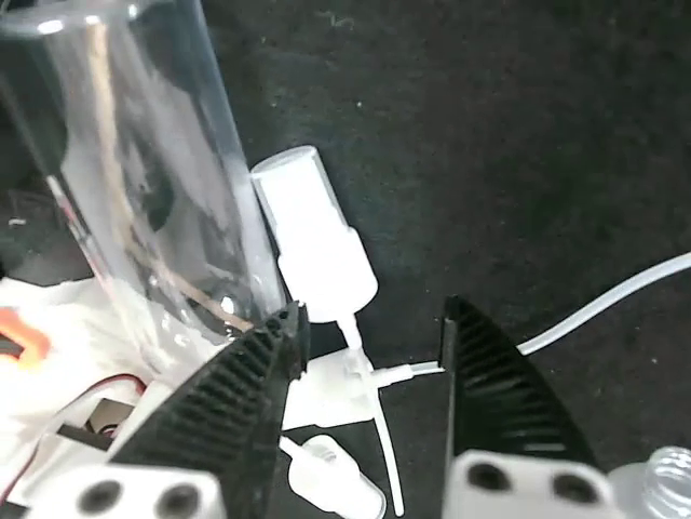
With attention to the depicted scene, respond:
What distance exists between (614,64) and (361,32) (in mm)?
53

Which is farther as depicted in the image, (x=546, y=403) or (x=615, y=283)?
(x=615, y=283)

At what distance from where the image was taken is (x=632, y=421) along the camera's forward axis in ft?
0.501

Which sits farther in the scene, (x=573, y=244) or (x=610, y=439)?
(x=610, y=439)

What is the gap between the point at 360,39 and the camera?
0.107 metres

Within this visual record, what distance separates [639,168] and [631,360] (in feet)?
0.195

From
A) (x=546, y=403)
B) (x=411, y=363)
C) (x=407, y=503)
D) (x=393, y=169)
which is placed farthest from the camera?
(x=407, y=503)

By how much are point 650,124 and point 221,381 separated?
0.107 meters

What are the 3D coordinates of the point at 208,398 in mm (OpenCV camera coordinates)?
(-26, 29, 99)

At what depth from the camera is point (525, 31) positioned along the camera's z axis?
0.101m

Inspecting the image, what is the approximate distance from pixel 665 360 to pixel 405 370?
0.073 m

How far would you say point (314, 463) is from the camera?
0.190 meters

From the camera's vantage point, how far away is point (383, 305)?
5.73 inches

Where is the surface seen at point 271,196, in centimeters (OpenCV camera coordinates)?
(-1.8, -1.5, 12.7)

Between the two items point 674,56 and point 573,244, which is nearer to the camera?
point 674,56

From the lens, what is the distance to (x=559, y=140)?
0.111 meters

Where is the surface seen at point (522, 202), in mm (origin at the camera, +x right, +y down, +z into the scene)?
(45, -13, 121)

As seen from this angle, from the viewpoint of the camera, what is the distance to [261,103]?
118mm

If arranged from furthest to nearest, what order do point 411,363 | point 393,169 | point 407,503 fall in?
point 407,503, point 411,363, point 393,169

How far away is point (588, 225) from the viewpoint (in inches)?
4.77

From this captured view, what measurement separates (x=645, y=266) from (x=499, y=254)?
0.036m

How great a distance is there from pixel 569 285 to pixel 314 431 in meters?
0.104

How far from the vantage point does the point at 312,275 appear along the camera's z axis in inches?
5.14
